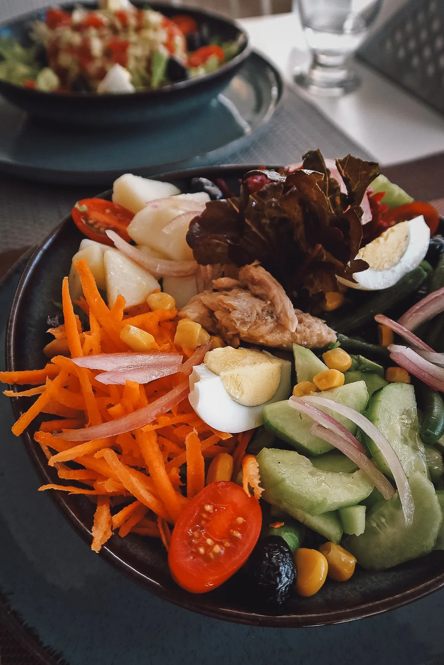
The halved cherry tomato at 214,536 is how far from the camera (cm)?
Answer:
23.7
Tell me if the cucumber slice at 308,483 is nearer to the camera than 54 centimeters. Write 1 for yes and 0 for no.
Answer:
1
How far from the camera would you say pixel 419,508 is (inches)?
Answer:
9.8
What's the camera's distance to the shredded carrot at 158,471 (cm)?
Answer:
24.9
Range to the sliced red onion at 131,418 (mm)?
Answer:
255
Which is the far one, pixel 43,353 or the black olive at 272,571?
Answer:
pixel 43,353
